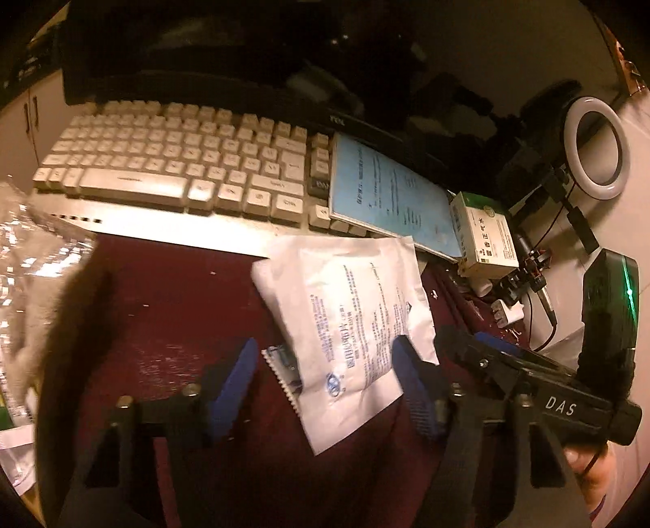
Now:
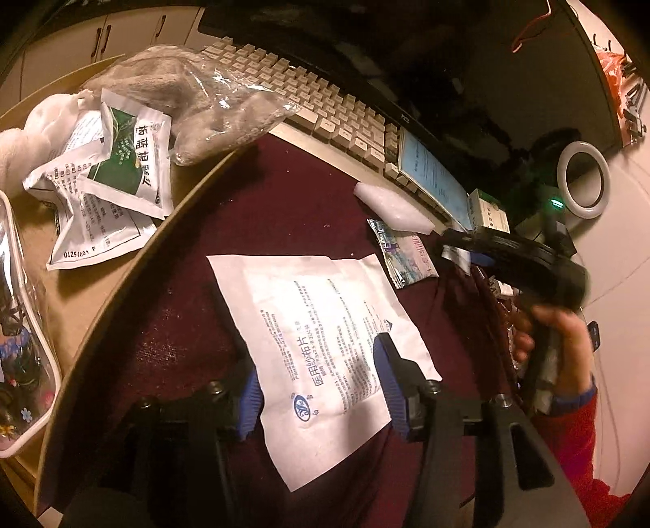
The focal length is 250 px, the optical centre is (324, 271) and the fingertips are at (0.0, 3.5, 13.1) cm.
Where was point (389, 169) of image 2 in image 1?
[315, 217]
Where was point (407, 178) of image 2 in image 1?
[346, 222]
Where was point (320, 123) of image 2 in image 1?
[189, 192]
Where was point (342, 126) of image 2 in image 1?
[227, 178]
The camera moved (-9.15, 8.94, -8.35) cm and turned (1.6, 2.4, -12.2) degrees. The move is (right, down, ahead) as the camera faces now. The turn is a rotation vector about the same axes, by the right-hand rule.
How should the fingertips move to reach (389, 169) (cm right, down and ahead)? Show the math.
Match in image 1: (315, 217)
Lens distortion: too large to triangulate
Depth by eye ≈ 29.3 cm
Right of the camera ≈ 8.4 cm
Down from the camera ≈ -13.1 cm
From the fingertips = (right, down, depth) - fingertips = (8.4, -13.1, 29.3) - (0.0, 3.5, 13.1) = (8.4, -16.6, 16.2) cm
Is that point where the fingertips would close? no
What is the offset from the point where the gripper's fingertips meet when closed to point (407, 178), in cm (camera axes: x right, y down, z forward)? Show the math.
Match in image 1: (346, 222)
Lens distortion: too large to triangulate
Depth by eye ≈ 29.9 cm
Right of the camera ≈ 11.0 cm
Down from the camera ≈ -12.2 cm
From the fingertips = (right, down, depth) - fingertips = (11.0, -12.2, 29.9) - (0.0, 3.5, 13.1) = (11.0, -15.7, 16.8) cm
Is that point where the fingertips would close? no
